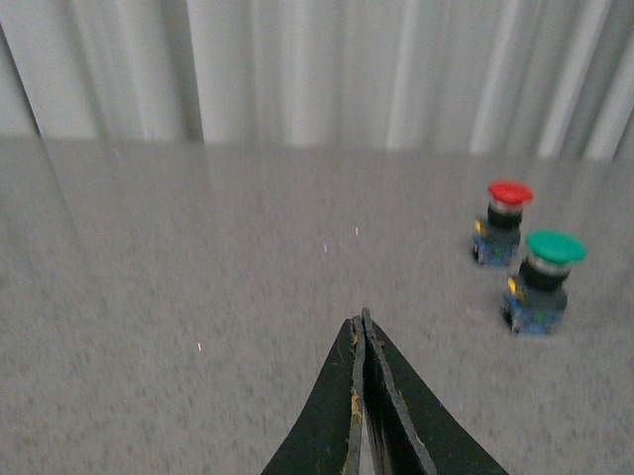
Depth of the spot at pixel (126, 408) from the viewer?
(A) 17.1 inches (B) 9.4 inches
(B) 9.4 inches
Depth estimate for the spot at pixel (323, 102), please.
(A) 7.8 inches (B) 25.6 inches (C) 14.1 inches
(B) 25.6 inches
Straight-line distance, the spot at pixel (371, 410) to the spot at pixel (630, 343)?
(A) 71.8 inches (B) 21.8 inches (C) 39.5 inches (D) 12.0 inches
(D) 12.0 inches
